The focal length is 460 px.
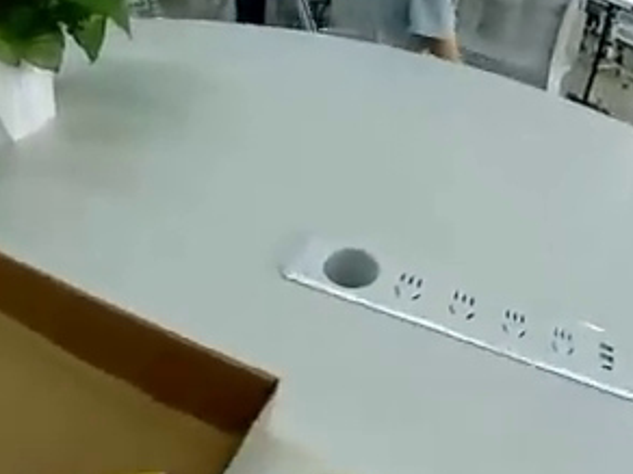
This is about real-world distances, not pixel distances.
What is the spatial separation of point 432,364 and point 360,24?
277.3 centimetres

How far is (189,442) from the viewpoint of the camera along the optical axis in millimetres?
202

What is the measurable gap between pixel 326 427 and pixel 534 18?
185.1 centimetres

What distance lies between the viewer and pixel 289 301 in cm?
30.9

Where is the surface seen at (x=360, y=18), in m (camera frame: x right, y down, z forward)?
(0.318, -1.368, 2.630)

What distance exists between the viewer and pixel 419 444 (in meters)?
0.23

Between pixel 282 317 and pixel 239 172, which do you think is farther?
pixel 239 172

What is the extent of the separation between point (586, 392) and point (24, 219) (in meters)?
0.48

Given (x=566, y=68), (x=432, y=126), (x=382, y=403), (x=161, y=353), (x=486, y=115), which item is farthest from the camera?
(x=566, y=68)

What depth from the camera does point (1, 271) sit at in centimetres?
24.5

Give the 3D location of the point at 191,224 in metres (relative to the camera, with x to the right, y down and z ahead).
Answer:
(-0.102, -0.011, 0.364)

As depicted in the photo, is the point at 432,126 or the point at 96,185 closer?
the point at 96,185

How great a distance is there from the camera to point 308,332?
29.0cm

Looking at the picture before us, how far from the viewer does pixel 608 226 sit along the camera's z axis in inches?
16.63

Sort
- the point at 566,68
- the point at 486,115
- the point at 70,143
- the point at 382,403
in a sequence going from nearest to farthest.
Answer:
1. the point at 382,403
2. the point at 70,143
3. the point at 486,115
4. the point at 566,68

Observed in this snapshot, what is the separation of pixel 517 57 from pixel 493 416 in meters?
1.81

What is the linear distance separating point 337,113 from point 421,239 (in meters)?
0.23

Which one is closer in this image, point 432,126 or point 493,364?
point 493,364

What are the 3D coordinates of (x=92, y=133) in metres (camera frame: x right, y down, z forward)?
(-0.259, -0.127, 0.481)

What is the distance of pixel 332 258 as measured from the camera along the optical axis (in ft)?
1.14

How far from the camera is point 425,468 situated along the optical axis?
224mm

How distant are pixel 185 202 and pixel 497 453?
312 millimetres

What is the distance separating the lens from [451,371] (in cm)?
27.5
